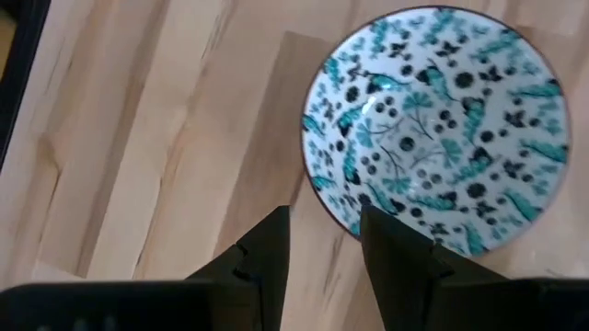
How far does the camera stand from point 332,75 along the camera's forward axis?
150 millimetres

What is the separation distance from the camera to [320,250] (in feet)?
0.65

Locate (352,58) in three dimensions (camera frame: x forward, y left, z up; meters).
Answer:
(0.152, -0.027, 0.055)

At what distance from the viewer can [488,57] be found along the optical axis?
0.484 feet

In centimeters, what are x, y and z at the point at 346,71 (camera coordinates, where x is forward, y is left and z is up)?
(15.7, -2.5, 5.0)

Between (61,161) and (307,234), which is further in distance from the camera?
(61,161)

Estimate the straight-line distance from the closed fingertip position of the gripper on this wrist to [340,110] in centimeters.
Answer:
8.2

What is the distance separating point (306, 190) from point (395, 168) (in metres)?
0.06

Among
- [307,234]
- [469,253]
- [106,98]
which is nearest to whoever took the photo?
[469,253]

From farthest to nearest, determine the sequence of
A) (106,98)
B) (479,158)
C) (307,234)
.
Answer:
(106,98) → (307,234) → (479,158)

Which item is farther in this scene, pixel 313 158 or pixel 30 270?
pixel 30 270

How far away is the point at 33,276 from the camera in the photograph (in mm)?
223

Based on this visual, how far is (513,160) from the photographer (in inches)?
5.97

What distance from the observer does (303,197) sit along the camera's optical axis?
20.2cm

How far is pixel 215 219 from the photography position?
0.21 metres

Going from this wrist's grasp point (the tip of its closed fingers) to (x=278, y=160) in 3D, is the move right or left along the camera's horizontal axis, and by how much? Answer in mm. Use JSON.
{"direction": "left", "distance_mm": 25}

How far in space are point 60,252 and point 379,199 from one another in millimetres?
239

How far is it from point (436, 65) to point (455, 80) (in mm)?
14

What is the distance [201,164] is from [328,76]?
0.11 meters

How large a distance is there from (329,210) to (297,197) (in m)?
0.06

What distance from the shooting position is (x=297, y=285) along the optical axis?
0.20 metres

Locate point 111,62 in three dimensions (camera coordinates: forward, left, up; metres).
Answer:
(0.224, 0.143, 0.079)

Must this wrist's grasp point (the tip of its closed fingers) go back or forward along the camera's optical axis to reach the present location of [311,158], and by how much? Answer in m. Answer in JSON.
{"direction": "forward", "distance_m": 0.037}

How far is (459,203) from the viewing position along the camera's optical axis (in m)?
0.17

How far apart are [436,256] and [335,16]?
7.30 inches

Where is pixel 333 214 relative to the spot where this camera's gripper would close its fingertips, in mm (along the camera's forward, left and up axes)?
(33, -6, -5)

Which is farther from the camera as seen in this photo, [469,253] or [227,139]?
[227,139]
